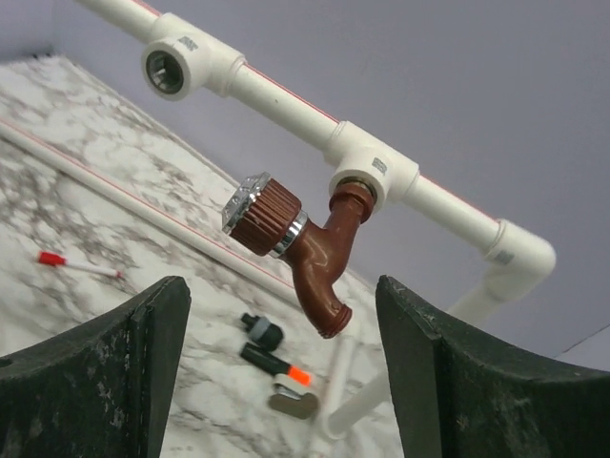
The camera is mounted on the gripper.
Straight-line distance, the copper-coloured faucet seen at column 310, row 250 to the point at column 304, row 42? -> Roughly 53.0 cm
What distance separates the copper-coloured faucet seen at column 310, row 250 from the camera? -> Roughly 21.1 cm
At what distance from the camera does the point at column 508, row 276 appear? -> Roughly 29.3 cm
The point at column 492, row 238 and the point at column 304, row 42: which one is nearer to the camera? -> The point at column 492, row 238
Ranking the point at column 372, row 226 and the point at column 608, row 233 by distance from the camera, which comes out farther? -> The point at column 372, row 226
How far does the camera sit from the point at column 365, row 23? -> Roughly 59.4 cm
